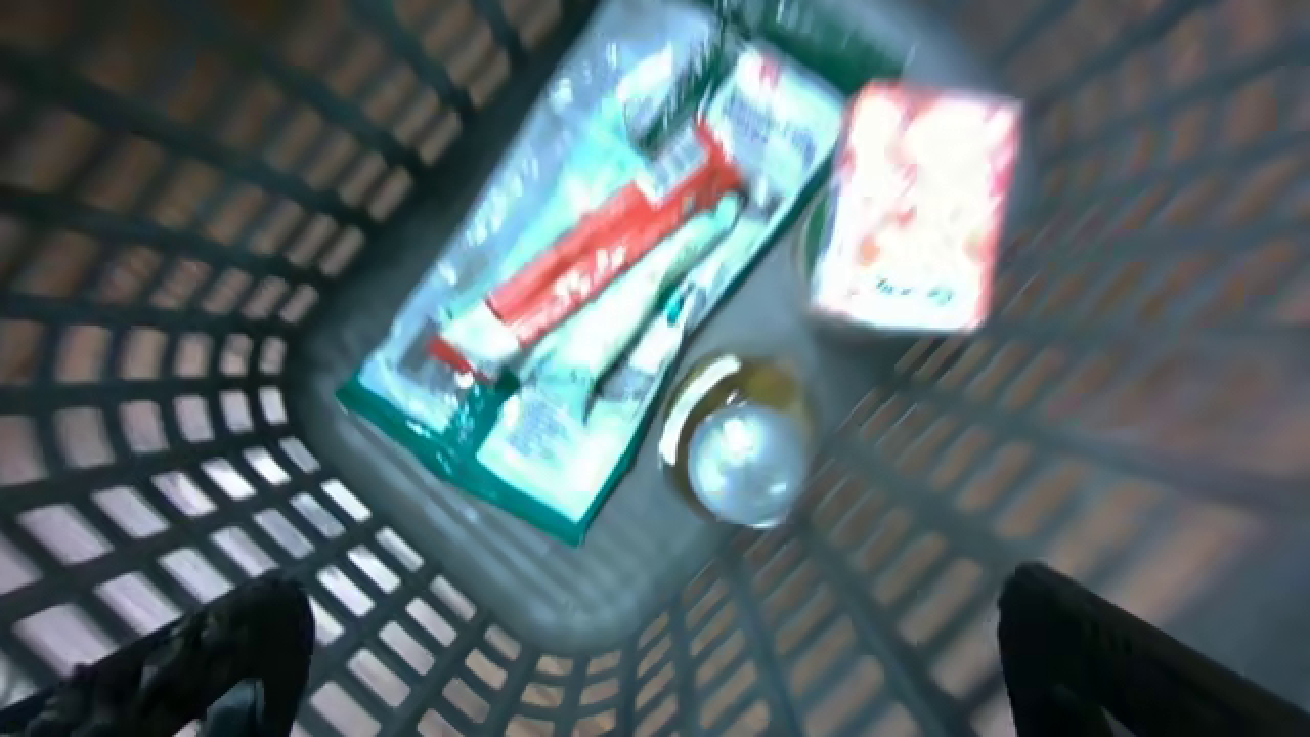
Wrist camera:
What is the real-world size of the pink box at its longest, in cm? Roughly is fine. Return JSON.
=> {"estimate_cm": 8}
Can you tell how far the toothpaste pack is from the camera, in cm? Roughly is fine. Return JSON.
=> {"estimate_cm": 31}
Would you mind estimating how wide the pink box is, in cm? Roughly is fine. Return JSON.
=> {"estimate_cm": 6}
